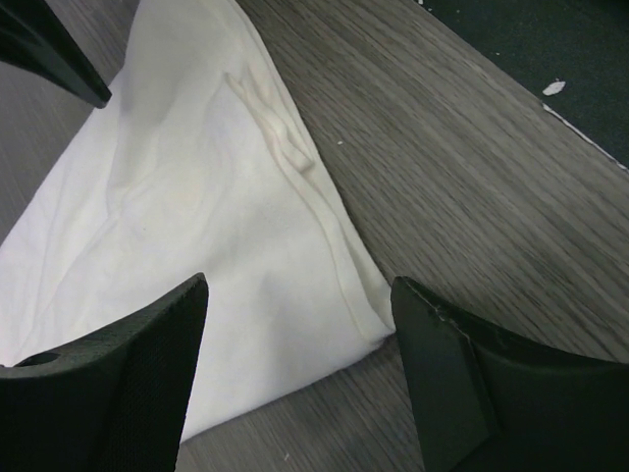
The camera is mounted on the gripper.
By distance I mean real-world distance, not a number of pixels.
<question>How much distance lies between the spot at pixel <425, 335> and the spot at pixel <180, 39>, point to point?</question>
<answer>I'd say 20.0cm.</answer>
<question>Estimate the distance from the camera to the spot at pixel <180, 39>.</question>
<answer>It's about 21.7cm away.</answer>
<question>Of the spot at pixel <425, 335> and the spot at pixel <53, 123>, which has the smaller depth?</question>
<answer>The spot at pixel <425, 335> is closest.</answer>
<question>Estimate the distance that separates the spot at pixel <428, 450> and the spot at pixel <354, 315>.</question>
<answer>roughly 5.7cm</answer>
<question>the spot at pixel <616, 5> further than 22cm from cam
Answer yes or no.</question>
<answer>No</answer>
<question>I want the depth gap: how far behind the spot at pixel <516, 449> is the spot at pixel <354, 315>?</question>
<answer>About 9.0cm further away.</answer>
<question>Camera-to-spot at pixel <428, 450> range?</question>
<answer>Close to 11.1cm.</answer>
